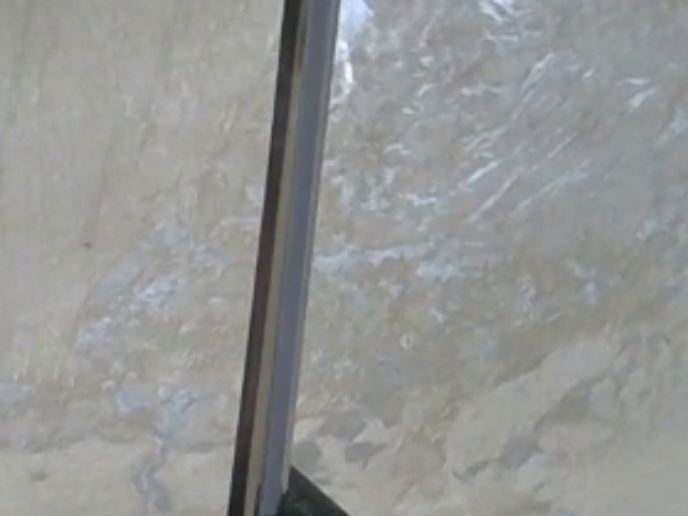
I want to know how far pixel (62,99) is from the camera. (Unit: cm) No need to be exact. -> approx. 22 centimetres
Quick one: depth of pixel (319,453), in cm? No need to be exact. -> approx. 27 centimetres
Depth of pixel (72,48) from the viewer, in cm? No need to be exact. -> approx. 21 centimetres
